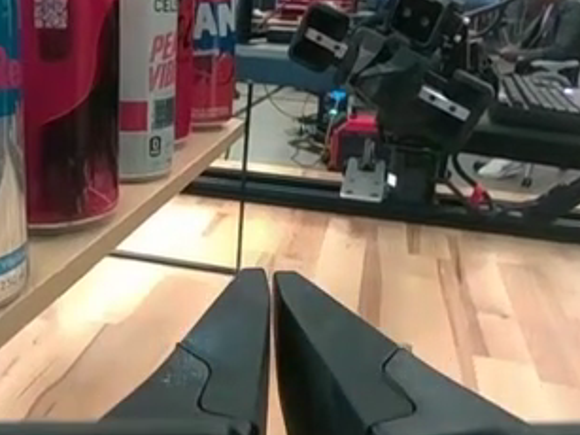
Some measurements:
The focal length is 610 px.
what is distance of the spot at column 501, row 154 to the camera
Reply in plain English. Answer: Somewhere near 104.8 cm.
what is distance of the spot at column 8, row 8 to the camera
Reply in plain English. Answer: Somewhere near 17.7 cm.
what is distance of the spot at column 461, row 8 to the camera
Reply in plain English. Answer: Somewhere near 56.4 cm.
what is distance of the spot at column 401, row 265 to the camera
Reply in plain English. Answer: Somewhere near 62.7 cm.
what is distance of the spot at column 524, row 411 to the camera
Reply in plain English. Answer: Somewhere near 42.4 cm.
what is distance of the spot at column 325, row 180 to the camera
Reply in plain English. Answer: Somewhere near 81.2 cm.
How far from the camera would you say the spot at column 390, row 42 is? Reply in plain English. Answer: 56.4 cm from the camera.
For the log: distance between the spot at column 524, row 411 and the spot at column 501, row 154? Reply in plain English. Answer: Estimated: 69.3 cm.
